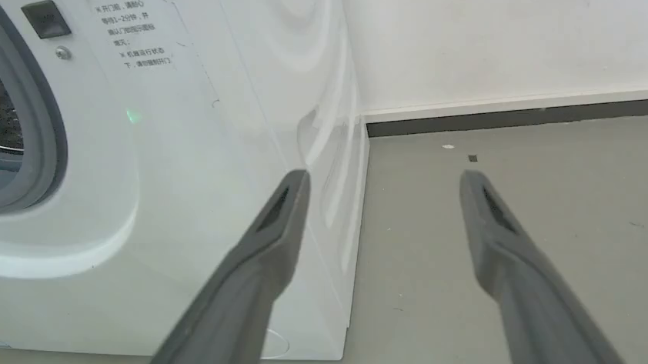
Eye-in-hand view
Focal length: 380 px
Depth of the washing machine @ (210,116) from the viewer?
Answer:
The depth is 260 mm.
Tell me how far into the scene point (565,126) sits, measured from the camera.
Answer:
Close to 762 mm.
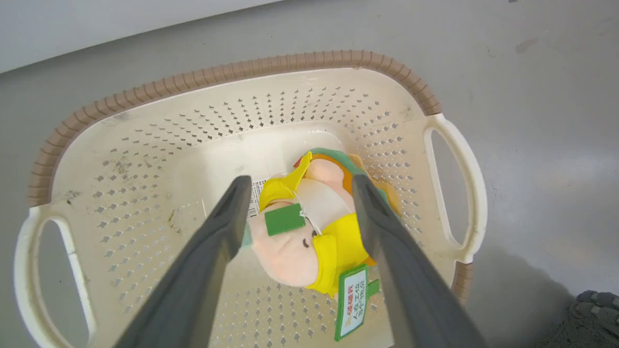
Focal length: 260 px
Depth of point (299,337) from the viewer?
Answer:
The depth is 231 mm.
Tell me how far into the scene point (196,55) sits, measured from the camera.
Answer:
Close to 317 mm.
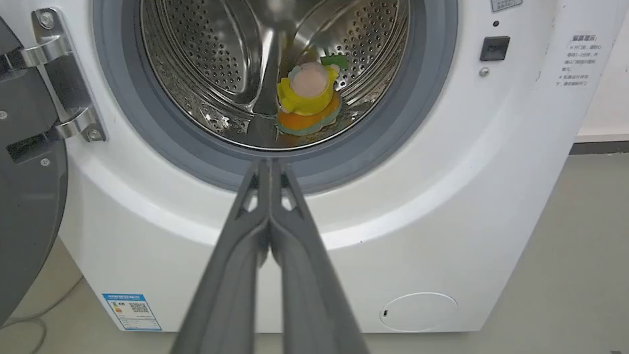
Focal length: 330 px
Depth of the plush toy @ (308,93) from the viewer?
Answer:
The depth is 620 mm.
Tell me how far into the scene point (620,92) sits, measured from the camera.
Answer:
Close to 909 mm.
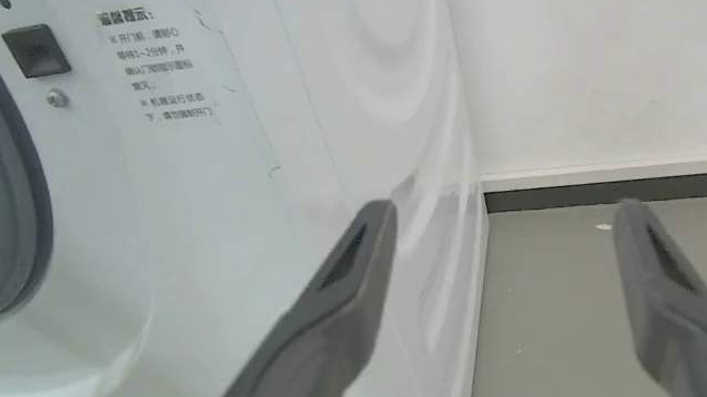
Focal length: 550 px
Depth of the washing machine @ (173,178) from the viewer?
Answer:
The depth is 275 mm.
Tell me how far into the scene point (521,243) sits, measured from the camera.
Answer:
Close to 799 mm.
